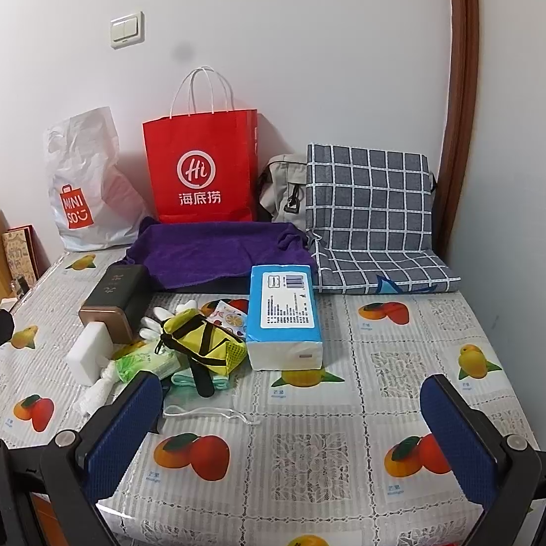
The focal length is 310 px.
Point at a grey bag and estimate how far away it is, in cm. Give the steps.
Pixel: (283, 188)
Endpoints: (281, 222), (283, 154)
Span in pixels = √((283 − 281)² + (222 − 154)²) = 68 px
Physical span ≈ 14.6 cm
Distance from the camera = focal length × physical span ÷ span in pixels = 310 × 14.6 ÷ 68 = 66.6 cm
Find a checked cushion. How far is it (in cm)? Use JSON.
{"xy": [367, 218], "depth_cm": 58.5}
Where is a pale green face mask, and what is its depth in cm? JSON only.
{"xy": [221, 382], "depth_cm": 34.4}
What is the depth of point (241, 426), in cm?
30.9
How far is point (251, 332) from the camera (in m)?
0.352
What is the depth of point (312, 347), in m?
0.353
